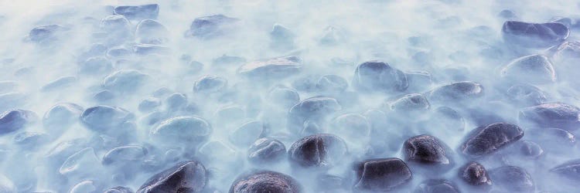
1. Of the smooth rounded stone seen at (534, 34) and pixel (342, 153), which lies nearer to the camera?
pixel (342, 153)
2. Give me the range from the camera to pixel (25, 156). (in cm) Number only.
339.7
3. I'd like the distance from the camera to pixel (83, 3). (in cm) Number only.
525.9
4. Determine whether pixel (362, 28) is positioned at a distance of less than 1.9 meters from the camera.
no
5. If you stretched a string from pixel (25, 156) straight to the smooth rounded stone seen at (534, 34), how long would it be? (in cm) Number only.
429.9
